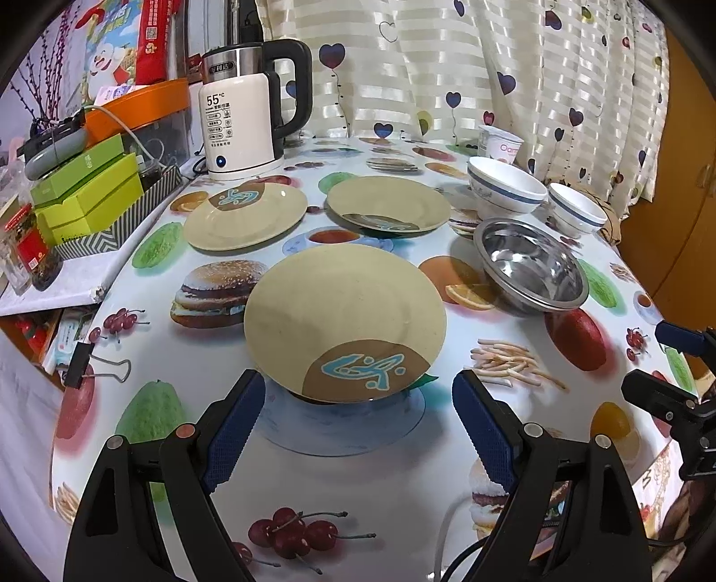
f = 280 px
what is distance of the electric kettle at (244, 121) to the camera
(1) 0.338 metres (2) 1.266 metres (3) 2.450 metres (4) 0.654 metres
(1) 0.338 metres
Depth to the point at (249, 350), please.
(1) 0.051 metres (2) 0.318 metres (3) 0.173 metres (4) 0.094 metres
(3) 0.173 metres
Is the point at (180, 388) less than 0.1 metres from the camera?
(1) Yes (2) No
(2) No
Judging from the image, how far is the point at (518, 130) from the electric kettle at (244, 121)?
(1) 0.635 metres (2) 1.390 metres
(1) 0.635 metres
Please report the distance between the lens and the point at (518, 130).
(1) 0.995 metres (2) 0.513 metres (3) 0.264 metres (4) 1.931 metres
(2) 0.513 metres
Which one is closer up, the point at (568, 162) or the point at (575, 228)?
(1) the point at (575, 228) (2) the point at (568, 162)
(1) the point at (575, 228)
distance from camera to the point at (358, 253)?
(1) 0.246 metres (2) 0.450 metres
(1) 0.246 metres
